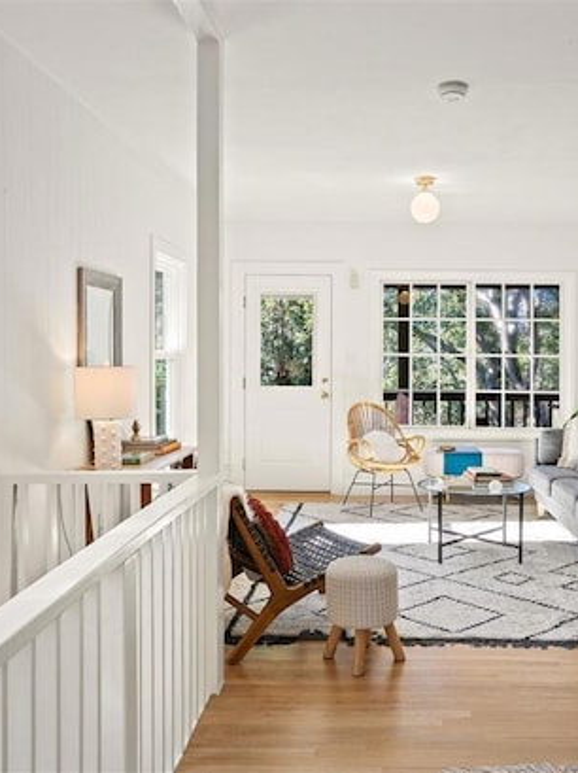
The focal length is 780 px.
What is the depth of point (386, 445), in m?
6.734
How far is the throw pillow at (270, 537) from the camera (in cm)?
344.7
